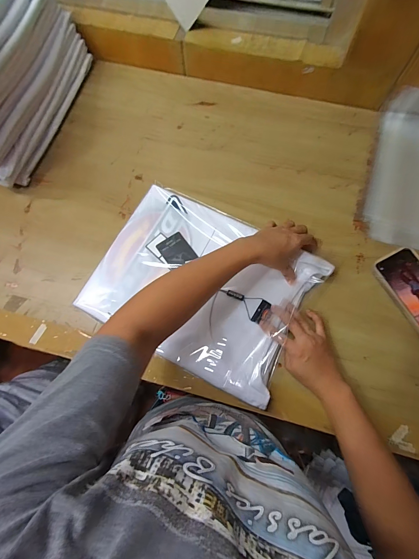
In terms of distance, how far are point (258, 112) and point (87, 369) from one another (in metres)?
0.557

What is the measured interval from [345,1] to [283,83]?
139mm

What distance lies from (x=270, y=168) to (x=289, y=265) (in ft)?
0.694

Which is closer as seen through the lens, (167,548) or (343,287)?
(167,548)

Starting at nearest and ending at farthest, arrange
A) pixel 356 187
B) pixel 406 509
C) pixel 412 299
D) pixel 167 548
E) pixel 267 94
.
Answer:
pixel 167 548
pixel 406 509
pixel 412 299
pixel 356 187
pixel 267 94

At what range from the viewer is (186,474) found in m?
0.205

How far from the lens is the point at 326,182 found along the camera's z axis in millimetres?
530

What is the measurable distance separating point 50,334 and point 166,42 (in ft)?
1.965

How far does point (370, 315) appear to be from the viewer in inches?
17.63

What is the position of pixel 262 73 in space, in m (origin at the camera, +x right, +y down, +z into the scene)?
(0.104, -0.400, 0.564)

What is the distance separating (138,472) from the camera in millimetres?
196

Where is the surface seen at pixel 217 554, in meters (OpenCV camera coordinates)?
(0.005, 0.169, 0.165)

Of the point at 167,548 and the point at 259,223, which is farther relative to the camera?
the point at 259,223

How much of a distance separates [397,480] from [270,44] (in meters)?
0.719

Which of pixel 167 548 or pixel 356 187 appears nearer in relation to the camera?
pixel 167 548

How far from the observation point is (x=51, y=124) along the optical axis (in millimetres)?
574

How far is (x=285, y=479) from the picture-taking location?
0.259m

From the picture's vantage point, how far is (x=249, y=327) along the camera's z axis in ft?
1.426

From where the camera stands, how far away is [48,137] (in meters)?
0.573

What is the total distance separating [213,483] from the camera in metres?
0.210

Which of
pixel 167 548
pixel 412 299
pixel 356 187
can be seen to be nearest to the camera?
pixel 167 548

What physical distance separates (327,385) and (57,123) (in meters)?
0.693

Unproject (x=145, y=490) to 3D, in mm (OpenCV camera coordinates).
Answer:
(-43, 143, 183)
